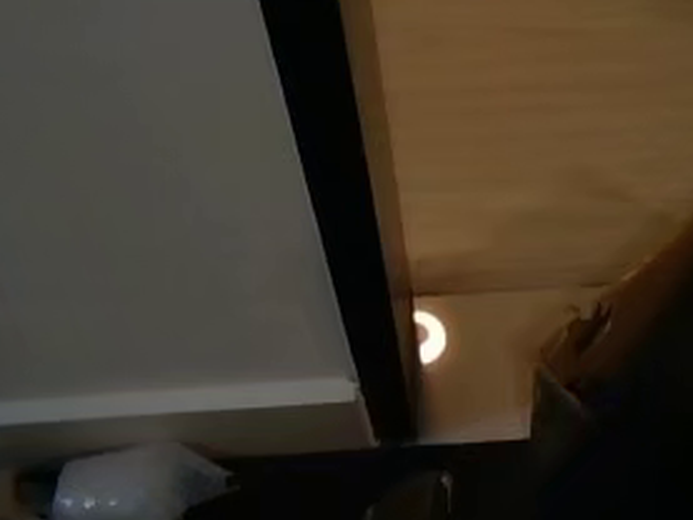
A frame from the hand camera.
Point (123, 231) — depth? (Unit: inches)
21.2
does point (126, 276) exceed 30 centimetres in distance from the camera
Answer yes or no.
Yes.
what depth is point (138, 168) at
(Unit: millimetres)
502
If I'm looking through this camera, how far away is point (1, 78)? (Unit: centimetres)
45.4
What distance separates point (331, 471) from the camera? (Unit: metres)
0.722
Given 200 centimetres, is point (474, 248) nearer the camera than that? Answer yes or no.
Yes.
